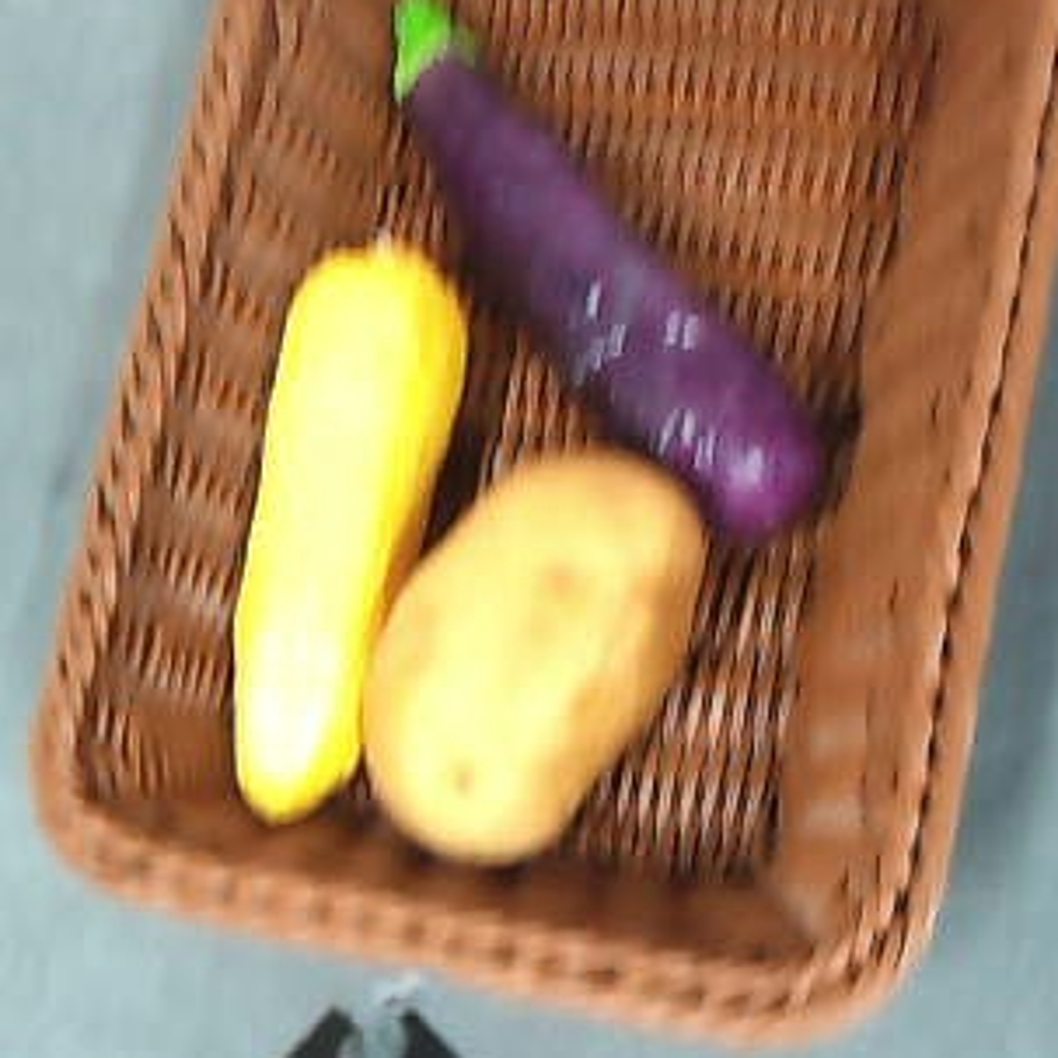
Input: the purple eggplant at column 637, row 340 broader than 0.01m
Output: Yes.
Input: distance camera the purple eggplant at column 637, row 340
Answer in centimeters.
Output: ~34.3cm.
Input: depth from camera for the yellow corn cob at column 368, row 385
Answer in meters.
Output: ~0.354m.
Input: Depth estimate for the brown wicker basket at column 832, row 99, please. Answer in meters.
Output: ~0.396m.
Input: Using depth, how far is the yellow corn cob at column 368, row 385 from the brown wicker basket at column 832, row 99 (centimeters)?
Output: ~14.7cm.
